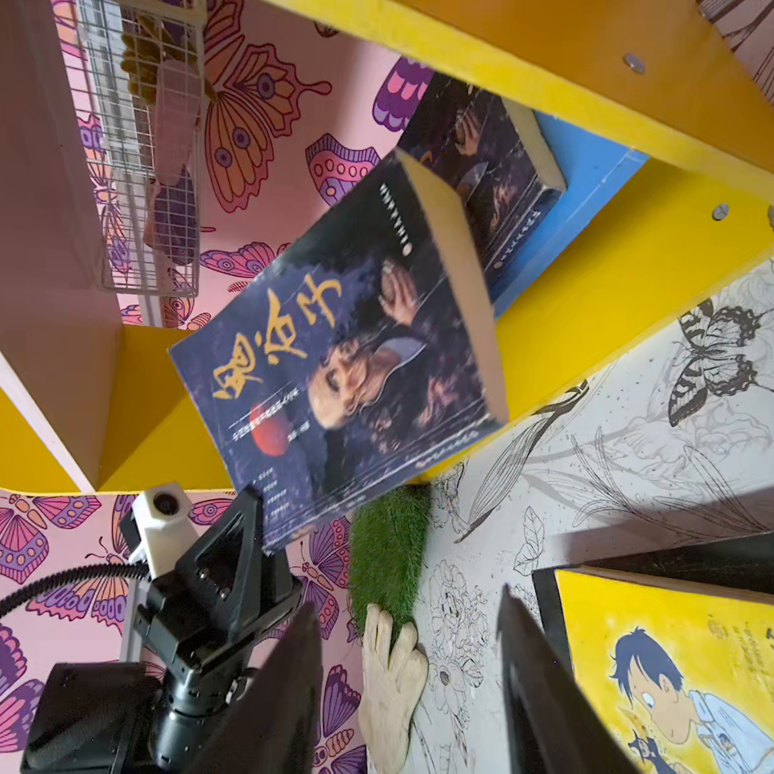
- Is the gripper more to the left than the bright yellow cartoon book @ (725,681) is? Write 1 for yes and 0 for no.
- 1
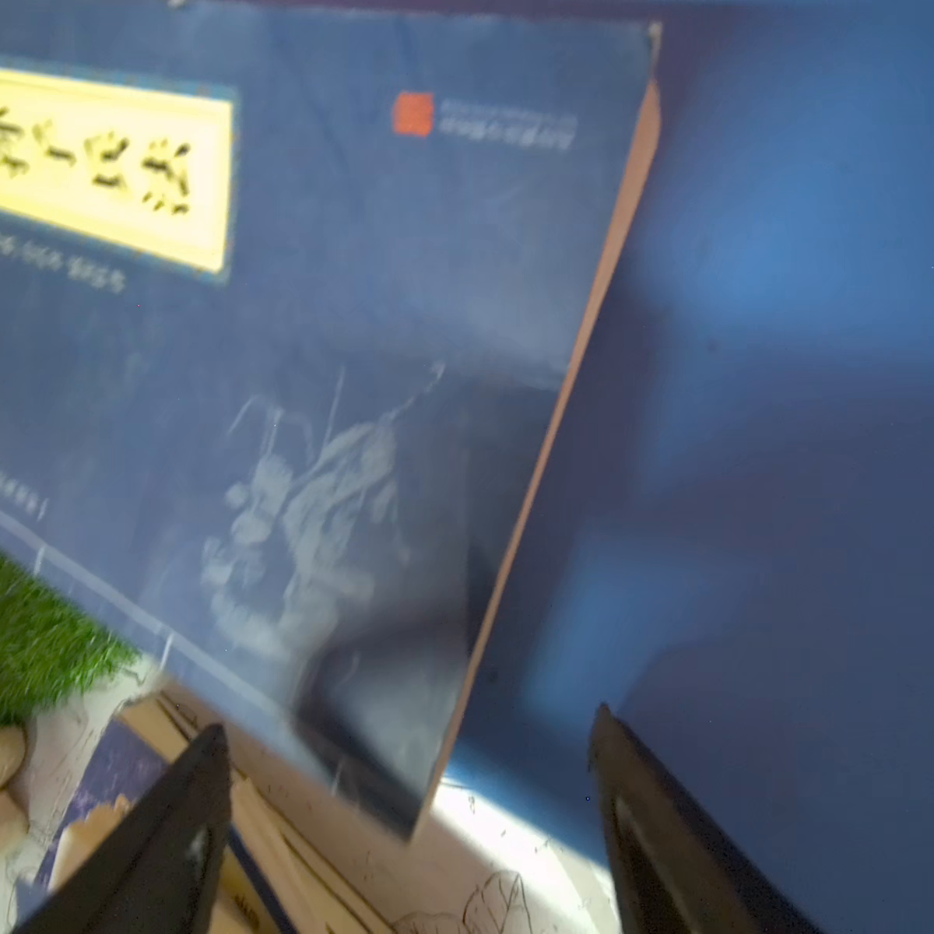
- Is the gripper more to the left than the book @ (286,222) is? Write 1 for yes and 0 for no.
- 0
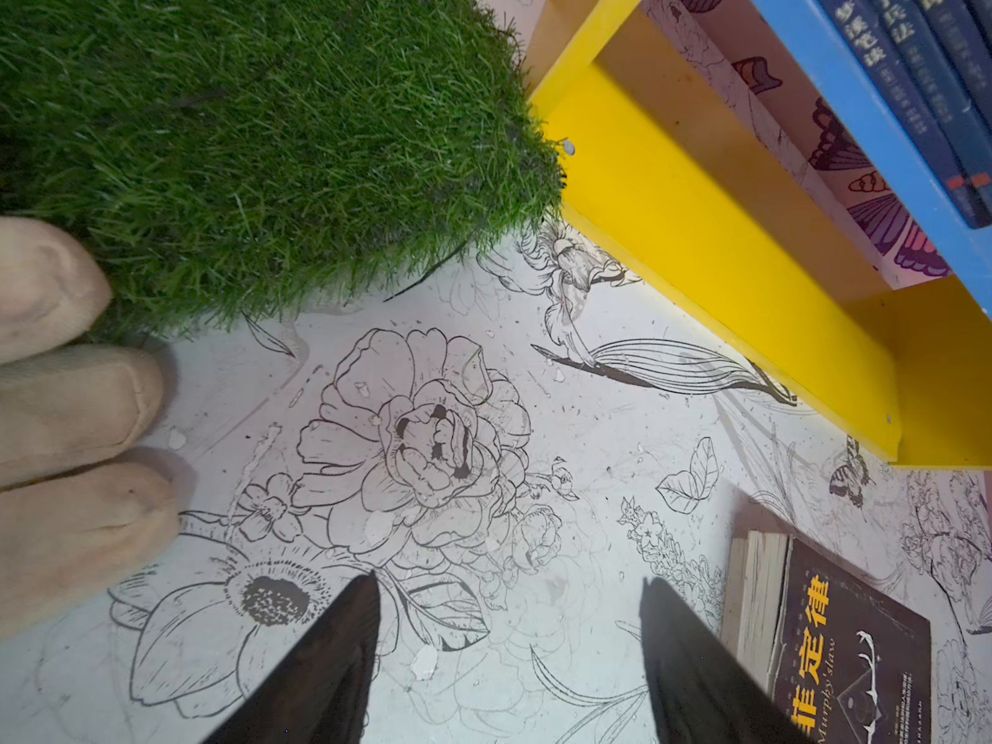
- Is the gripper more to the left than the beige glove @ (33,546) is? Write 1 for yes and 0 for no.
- 0
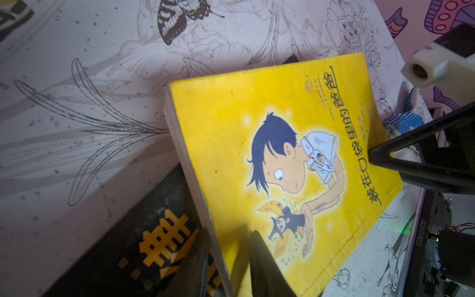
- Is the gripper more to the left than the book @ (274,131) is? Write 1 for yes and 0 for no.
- 1
